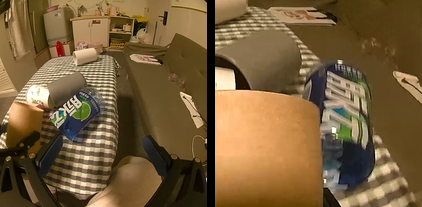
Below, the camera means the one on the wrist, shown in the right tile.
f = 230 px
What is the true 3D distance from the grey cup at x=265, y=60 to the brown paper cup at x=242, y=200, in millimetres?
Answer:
Close to 153 mm.
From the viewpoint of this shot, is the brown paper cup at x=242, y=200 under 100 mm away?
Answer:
yes
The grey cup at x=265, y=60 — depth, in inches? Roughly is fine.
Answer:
The depth is 8 in.
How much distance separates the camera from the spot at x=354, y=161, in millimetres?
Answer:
158 mm or so.
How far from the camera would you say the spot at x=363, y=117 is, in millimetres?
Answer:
It's roughly 167 mm from the lens.
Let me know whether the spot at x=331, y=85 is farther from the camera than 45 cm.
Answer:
no
